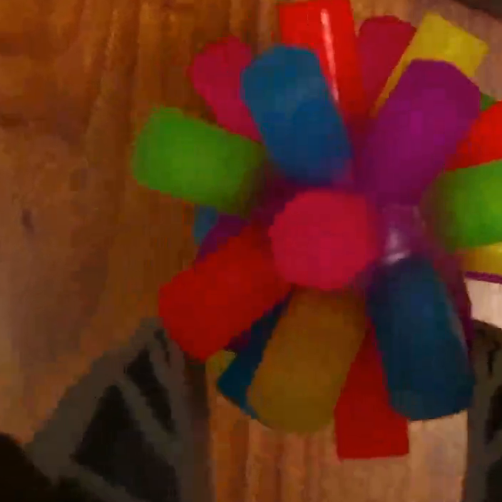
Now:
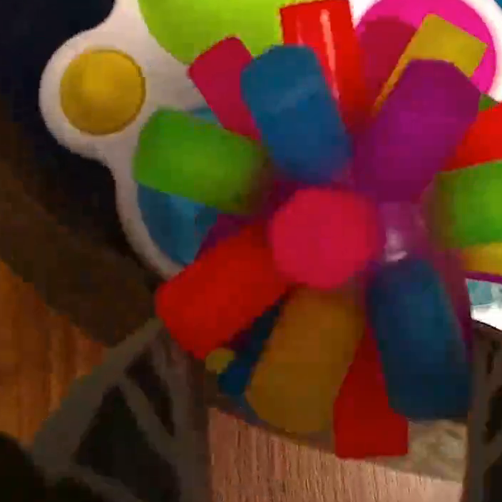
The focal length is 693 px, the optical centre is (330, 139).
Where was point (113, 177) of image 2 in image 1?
out of view
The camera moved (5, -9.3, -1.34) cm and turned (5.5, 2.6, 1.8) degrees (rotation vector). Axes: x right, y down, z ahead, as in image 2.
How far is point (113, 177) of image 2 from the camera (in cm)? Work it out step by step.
Same point in image 1: out of view, so can't triangulate
Depth by eye: about 20.0 cm
